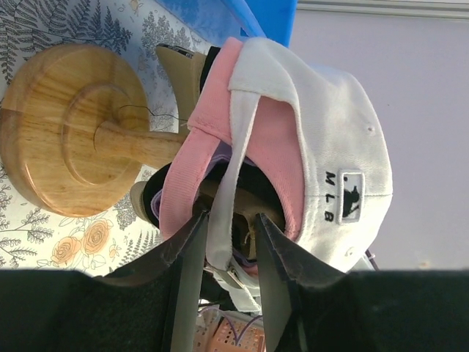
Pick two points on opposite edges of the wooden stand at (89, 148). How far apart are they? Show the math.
Real span: about 14.6 cm
Edges: (24, 65), (125, 193)
Apparent span = sqrt((125 - 24)^2 + (193 - 65)^2) = 163 px
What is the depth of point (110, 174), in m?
0.276
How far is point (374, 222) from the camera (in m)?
0.169
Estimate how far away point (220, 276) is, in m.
0.168
